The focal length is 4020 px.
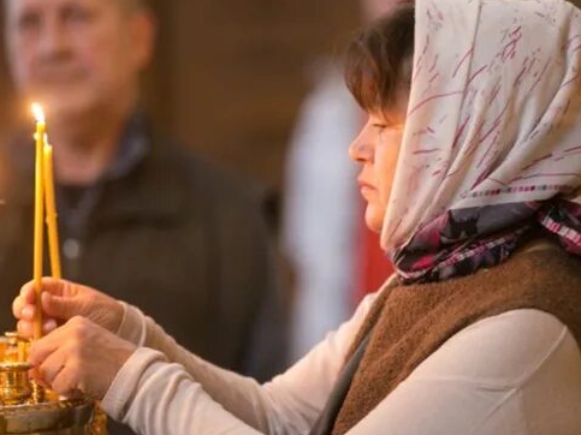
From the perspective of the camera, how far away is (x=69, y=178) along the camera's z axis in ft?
22.5

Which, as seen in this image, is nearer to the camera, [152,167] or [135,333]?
[135,333]

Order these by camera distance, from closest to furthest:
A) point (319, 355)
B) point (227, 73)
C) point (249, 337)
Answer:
point (319, 355) → point (249, 337) → point (227, 73)

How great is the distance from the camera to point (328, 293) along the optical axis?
435 inches

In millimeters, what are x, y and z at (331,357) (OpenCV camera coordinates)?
(48, 165, 4729)

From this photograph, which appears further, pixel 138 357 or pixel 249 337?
pixel 249 337

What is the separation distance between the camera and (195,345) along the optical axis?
655 cm

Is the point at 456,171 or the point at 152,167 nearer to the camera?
the point at 456,171

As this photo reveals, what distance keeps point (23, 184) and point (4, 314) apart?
0.90m

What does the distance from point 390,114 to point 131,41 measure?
289 cm

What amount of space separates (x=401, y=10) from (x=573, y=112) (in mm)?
268

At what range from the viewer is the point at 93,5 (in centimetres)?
696

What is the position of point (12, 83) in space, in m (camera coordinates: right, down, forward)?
(-0.93, -0.45, 13.39)

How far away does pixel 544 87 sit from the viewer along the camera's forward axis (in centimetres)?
418

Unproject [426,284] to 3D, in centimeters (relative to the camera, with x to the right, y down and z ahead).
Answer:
(15, 7, 433)

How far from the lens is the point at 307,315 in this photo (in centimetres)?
1132

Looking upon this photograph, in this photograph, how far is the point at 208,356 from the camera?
659 cm

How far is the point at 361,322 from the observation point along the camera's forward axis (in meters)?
4.63

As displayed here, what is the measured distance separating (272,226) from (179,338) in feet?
2.37

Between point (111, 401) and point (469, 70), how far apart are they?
1.69ft

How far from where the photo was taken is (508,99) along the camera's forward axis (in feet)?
13.6

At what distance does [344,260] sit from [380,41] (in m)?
6.53

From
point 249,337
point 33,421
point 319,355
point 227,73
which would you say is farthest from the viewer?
point 227,73
